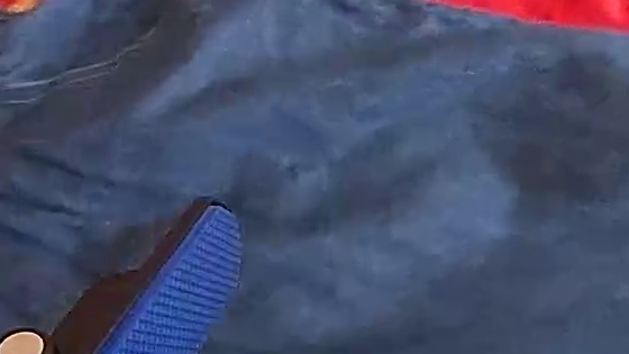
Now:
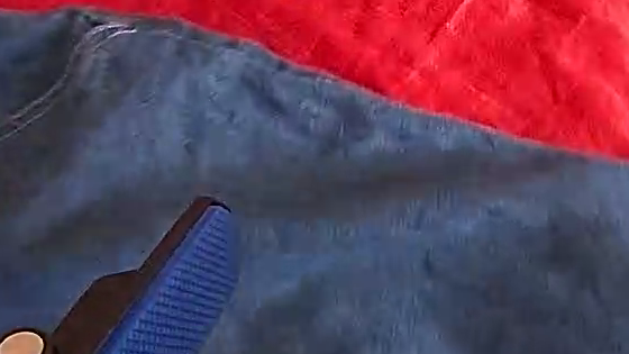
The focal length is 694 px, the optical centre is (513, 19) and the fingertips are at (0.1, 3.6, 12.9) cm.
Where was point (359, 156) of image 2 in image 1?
[415, 37]
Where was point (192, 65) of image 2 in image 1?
out of view
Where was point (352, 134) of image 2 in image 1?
[410, 22]
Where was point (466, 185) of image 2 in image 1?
[499, 43]
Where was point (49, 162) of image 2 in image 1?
[166, 73]
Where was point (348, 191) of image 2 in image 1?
[410, 57]
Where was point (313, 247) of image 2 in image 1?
[385, 99]
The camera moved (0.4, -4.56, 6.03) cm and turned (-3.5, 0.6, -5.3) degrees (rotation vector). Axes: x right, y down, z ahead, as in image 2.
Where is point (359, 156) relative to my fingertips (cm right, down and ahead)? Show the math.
Match in image 1: (415, 37)
Lens distortion: small
Corrected for the turn = (415, 37) rotated by (3.5, -0.6, 5.3) degrees = (408, -15)
Parallax in y = -15 - 156 = -171 px
Pixels from centre = -15 - 19 = -34 px
Depth = (focal length * move down - pixels from centre * move ahead) / parallax = (694 * (-4.56) - (-34) * 6.03) / (-171) = (-3164.64 - (-205.02)) / (-171) = -2959.62 / (-171) = 17.3 cm
Right of the camera ≈ -4.0 cm
Down from the camera ≈ 3.5 cm
From the fingertips = (right, down, depth) - fingertips = (-4.0, 3.5, 17.3) - (0.1, 3.6, 12.9) = (-4.1, -0.1, 4.4) cm
Between the fingers? no
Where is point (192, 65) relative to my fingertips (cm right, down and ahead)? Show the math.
Match in image 1: out of view, so can't triangulate
Depth ≈ 16.7 cm
Right of the camera ≈ -8.4 cm
Down from the camera ≈ 1.2 cm
From the fingertips = (right, down, depth) - fingertips = (-8.4, 1.2, 16.7) - (0.1, 3.6, 12.9) = (-8.5, -2.4, 3.8) cm
Between the fingers? no
